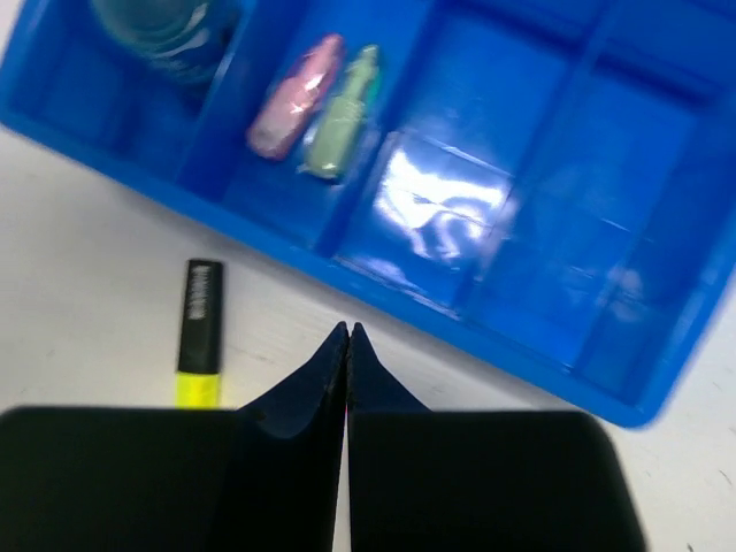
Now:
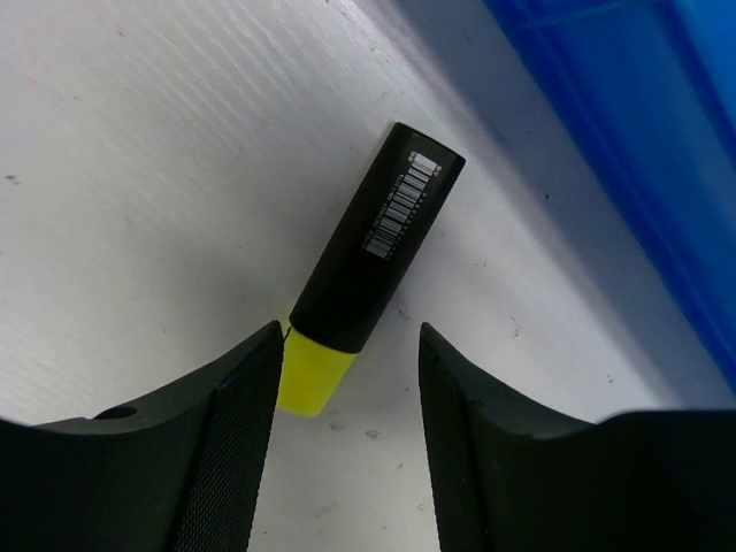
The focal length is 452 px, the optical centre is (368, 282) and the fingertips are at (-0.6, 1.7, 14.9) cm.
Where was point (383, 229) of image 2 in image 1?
[195, 305]
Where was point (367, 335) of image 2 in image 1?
[217, 363]
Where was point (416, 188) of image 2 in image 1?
[203, 280]
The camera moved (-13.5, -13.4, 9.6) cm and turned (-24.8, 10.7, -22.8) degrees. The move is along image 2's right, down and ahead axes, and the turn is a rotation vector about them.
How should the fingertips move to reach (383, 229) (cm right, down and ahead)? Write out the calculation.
In image 1: (195, 305)
Lens distortion: small
Without the rotation = (195, 305) rotated by (24.8, -10.7, 22.8) degrees = (112, -11)
Parallax in x = 112 - 383 = -271 px
Pixels from centre = 112 - 368 = -256 px
Depth = (focal length * move right - pixels from centre * move ahead) / parallax = (452 * (-13.5) - (-256) * 9.6) / (-271) = (-6102 - (-2457.6)) / (-271) = -3644.4 / (-271) = 13.4 cm
Right of the camera = (x - centre x) * depth / focal length = (383 - 368) * 13.4 / 452 = 0.4 cm
Down from the camera = (y - centre y) * depth / focal length = (229 - 282) * 13.4 / 452 = -1.6 cm
From the fingertips = (right, down, depth) - fingertips = (0.4, -1.6, 13.4) - (-0.6, 1.7, 14.9) = (1.0, -3.3, -1.5) cm
Between the fingers? no
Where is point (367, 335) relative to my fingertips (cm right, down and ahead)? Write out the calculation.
In image 1: (217, 363)
Lens distortion: small
Without the rotation = (217, 363) rotated by (24.8, -10.7, 22.8) degrees = (125, 73)
Parallax in y = 73 - 335 = -262 px
Pixels from centre = 73 - 282 = -209 px
Depth = (focal length * move down - pixels from centre * move ahead) / parallax = (452 * (-13.4) - (-209) * 9.6) / (-262) = (-6056.8 - (-2006.4)) / (-262) = -4050.4 / (-262) = 15.5 cm
Right of the camera = (x - centre x) * depth / focal length = (367 - 368) * 15.5 / 452 = 0.0 cm
Down from the camera = (y - centre y) * depth / focal length = (335 - 282) * 15.5 / 452 = 1.8 cm
From the fingertips = (right, down, depth) - fingertips = (0.0, 1.8, 15.5) - (-0.6, 1.7, 14.9) = (0.6, 0.1, 0.6) cm
Between the fingers? yes
